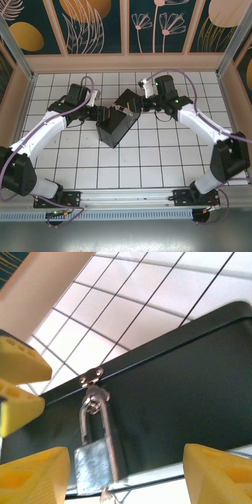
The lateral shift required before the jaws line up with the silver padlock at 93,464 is 1.8 cm to the left.
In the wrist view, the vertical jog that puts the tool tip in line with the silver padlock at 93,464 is 2.7 cm down.
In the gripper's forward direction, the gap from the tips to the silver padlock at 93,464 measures 1.9 cm.
